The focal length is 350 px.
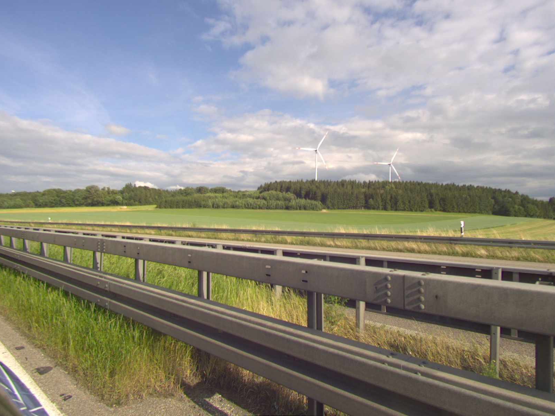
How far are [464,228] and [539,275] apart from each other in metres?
5.35

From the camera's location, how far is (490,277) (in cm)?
889

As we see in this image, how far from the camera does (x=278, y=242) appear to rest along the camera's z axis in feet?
67.5

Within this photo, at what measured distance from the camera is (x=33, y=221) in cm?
6041

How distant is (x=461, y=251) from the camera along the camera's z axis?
13931 millimetres

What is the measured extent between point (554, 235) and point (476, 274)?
6478 mm

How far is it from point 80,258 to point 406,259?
10.1m

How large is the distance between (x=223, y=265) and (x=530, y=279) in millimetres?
8594

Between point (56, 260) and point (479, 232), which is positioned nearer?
point (56, 260)

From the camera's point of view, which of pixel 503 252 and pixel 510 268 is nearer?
pixel 510 268

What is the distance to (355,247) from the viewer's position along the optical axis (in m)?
17.1

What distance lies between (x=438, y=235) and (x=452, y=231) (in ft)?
2.81

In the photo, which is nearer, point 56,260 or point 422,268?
point 56,260

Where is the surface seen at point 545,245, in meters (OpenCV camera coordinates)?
(9.67, 1.32, 12.33)

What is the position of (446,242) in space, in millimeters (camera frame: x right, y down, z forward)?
(7150, 1408, 14536)

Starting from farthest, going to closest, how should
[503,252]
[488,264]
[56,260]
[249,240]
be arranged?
1. [249,240]
2. [503,252]
3. [488,264]
4. [56,260]

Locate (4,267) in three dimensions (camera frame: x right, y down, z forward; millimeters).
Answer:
(-6096, 1284, 7842)

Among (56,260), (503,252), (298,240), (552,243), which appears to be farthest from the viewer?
(298,240)

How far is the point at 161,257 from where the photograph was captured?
13802 millimetres

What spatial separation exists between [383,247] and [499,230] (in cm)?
473

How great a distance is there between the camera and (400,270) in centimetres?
1016

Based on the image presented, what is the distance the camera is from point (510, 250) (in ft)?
43.0

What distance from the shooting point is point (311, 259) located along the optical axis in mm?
12803
